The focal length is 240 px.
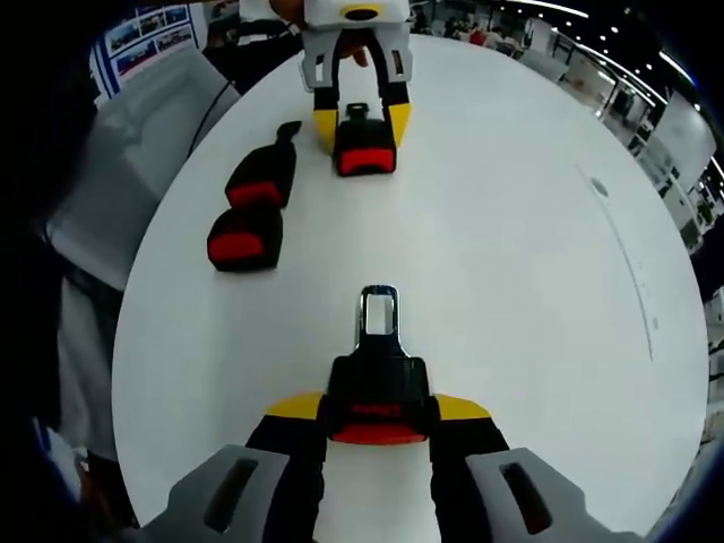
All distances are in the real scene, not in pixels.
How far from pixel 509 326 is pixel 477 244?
0.066m

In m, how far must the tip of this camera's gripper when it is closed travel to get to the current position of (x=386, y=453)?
0.041

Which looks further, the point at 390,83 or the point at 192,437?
the point at 390,83

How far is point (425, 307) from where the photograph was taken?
150 millimetres

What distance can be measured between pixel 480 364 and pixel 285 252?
0.155 m

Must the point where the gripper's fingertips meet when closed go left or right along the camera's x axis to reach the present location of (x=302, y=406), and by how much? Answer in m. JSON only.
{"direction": "left", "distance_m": 0.032}

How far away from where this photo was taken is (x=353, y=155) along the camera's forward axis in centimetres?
18.1

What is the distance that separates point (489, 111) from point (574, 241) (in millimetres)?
254

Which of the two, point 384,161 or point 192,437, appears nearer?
point 192,437

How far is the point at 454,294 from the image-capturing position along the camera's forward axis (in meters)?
0.154

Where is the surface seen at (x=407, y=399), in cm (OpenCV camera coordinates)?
(1.8, 5.6, 10.2)

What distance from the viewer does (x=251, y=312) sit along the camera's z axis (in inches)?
5.90

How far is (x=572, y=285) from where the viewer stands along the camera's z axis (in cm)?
15.4

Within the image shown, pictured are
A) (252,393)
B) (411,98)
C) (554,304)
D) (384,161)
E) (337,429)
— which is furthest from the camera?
(411,98)

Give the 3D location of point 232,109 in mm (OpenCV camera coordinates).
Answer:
(-254, -317, 307)

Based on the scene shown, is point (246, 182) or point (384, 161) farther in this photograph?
point (384, 161)

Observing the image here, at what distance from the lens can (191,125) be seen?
0.289m

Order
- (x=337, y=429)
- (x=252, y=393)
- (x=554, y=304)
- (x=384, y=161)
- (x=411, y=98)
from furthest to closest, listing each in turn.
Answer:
(x=411, y=98), (x=384, y=161), (x=554, y=304), (x=252, y=393), (x=337, y=429)

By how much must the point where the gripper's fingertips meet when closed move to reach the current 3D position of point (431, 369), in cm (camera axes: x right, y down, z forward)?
(3.3, -0.8, 0.9)

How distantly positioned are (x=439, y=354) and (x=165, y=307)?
220mm

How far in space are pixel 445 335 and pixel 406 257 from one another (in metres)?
0.060

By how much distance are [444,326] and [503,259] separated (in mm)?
75

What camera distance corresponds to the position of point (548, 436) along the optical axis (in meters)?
0.107

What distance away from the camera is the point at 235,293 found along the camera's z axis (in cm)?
15.6

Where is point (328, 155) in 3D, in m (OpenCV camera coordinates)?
(-0.041, -0.125, 0.216)

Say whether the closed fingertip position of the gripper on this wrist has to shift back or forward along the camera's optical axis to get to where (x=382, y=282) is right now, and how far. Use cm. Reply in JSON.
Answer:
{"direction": "forward", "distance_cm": 3.3}

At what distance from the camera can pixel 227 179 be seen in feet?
0.692
